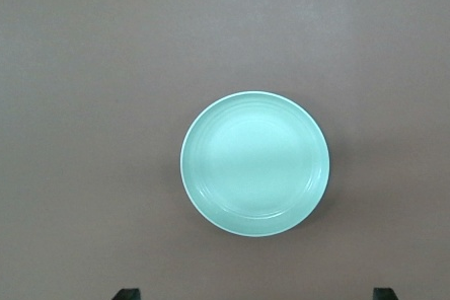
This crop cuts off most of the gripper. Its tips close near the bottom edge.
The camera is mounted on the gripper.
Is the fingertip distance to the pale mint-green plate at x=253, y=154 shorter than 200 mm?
No
